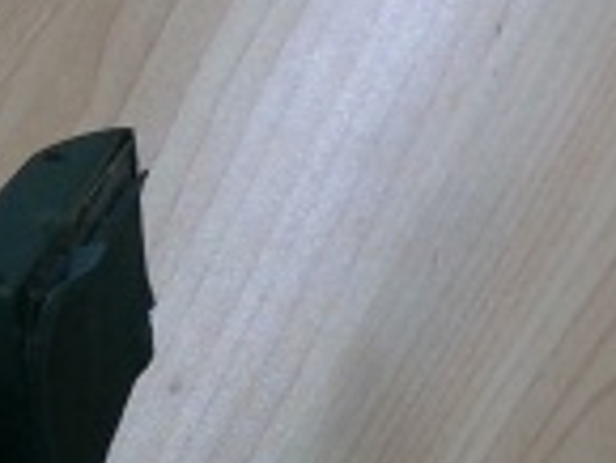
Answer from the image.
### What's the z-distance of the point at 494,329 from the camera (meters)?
0.174

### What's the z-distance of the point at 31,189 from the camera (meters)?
0.094

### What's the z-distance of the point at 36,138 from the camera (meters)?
0.196

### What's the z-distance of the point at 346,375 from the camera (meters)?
0.176

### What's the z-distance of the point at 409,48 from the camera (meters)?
0.190

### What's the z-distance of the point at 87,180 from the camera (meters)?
0.096

